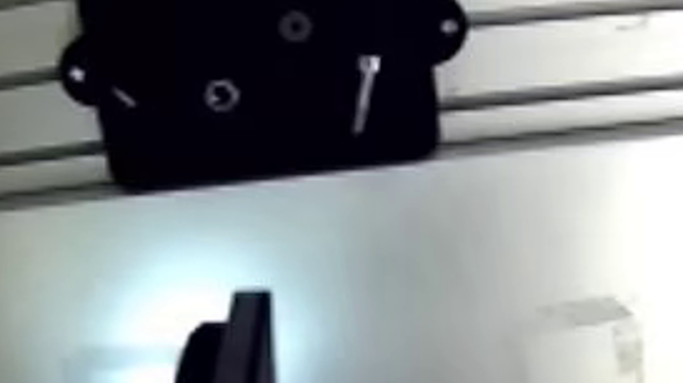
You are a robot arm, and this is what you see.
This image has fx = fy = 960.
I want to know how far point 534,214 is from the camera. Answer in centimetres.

58.9cm

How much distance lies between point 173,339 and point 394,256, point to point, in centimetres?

15.5cm

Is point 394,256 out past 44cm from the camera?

yep

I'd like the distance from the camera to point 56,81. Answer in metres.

0.570m

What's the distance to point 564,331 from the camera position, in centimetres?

61.6cm

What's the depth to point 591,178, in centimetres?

58.0cm

